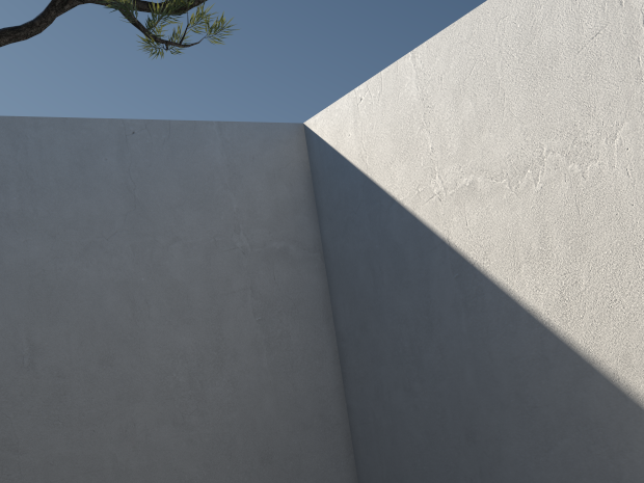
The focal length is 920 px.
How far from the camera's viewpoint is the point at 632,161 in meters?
3.86

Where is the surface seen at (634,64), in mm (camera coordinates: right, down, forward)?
(1285, -722, 3840)

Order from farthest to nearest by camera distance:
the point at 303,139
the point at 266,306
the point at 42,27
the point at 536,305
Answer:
the point at 303,139, the point at 266,306, the point at 536,305, the point at 42,27

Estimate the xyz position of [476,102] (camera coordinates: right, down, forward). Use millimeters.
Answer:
(776, -693, 4702)

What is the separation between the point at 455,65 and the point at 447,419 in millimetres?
1882

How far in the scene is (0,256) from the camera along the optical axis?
16.7 feet

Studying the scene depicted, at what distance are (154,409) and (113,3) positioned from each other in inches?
163

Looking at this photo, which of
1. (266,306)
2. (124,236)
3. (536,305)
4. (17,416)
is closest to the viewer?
(536,305)

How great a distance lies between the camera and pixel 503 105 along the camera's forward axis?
14.9 ft

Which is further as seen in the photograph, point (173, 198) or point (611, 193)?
point (173, 198)

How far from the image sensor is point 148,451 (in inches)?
206

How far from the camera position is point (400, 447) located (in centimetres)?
541

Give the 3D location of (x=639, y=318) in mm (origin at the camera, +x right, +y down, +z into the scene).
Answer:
(1348, 322, 3835)

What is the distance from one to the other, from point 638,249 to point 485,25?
4.72ft

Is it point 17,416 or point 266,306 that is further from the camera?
point 266,306

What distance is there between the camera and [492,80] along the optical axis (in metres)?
4.59

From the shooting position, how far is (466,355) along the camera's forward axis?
484cm

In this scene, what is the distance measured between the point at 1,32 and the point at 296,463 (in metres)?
4.50

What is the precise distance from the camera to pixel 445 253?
4.97 meters

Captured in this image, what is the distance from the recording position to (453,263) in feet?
16.1

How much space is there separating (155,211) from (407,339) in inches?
66.1

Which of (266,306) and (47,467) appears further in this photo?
(266,306)

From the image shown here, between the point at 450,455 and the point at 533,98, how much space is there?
77.8 inches
